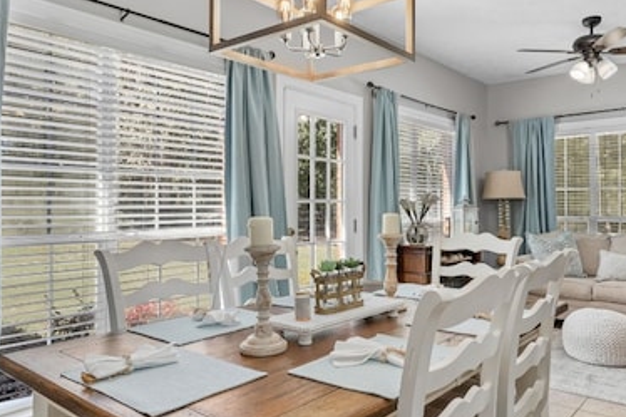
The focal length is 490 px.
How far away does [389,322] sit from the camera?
188 cm

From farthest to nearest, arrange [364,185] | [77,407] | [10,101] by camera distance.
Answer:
[364,185] > [10,101] > [77,407]

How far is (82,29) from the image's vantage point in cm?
258

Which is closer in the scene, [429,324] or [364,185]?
[429,324]

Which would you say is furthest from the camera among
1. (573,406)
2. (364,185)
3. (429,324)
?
(364,185)

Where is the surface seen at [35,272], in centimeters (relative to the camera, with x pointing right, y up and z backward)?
(-129, -30, -249)

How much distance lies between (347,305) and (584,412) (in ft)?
6.29

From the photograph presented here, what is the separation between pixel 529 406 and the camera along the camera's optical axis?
63.0 inches

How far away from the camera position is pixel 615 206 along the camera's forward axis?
5224 mm

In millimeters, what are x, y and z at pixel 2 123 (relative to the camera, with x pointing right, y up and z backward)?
(-1390, 391, -2385)

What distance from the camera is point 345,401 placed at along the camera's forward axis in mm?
1153

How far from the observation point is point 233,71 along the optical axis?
10.2 feet

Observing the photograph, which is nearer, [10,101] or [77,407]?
[77,407]

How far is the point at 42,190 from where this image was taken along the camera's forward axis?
251 cm

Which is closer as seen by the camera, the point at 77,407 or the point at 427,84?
the point at 77,407

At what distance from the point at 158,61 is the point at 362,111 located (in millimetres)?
1904

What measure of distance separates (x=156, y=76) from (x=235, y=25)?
661 millimetres

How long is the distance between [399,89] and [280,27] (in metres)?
3.33

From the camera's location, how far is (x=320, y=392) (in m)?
1.21

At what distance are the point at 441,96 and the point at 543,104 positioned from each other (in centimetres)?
141

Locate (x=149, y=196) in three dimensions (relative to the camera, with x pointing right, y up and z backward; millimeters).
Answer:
(-908, 71, -2910)

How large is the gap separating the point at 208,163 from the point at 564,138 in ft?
14.3

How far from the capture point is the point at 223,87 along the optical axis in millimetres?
3224
